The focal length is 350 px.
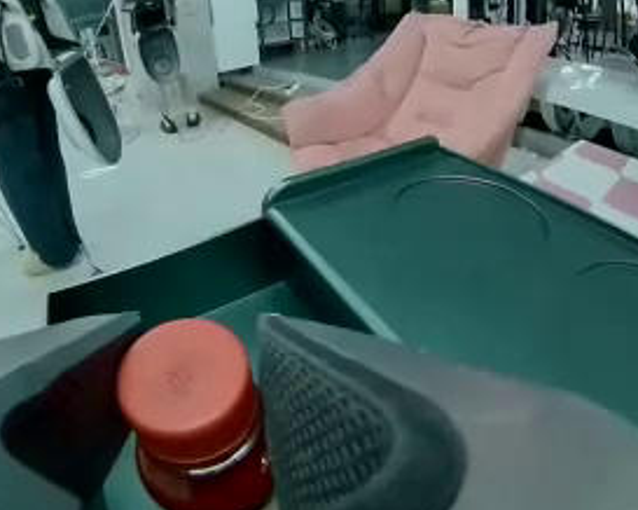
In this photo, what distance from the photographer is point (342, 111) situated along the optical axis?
1.218 meters

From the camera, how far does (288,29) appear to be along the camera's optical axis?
153.97 inches

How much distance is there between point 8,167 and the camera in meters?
0.930

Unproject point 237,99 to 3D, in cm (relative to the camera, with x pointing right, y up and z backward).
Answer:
(-69.2, 138.6, -291.0)

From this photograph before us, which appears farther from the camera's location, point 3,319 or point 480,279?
point 3,319

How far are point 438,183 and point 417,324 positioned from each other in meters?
0.104

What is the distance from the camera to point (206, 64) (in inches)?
125.08

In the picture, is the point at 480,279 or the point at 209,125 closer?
the point at 480,279

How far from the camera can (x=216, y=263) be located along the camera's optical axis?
208mm

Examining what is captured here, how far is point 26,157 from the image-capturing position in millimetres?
950

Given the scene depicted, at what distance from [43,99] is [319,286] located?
1.289 meters

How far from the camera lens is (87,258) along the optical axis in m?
1.432

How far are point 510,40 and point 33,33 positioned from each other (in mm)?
1502

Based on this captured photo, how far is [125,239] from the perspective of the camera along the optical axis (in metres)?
1.592

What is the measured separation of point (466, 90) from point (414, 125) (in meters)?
0.215

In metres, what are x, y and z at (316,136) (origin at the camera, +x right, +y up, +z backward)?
(0.004, 0.400, -1.191)

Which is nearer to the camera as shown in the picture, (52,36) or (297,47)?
(52,36)

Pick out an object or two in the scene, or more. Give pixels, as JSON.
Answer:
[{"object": "small bottle", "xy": [197, 429]}]
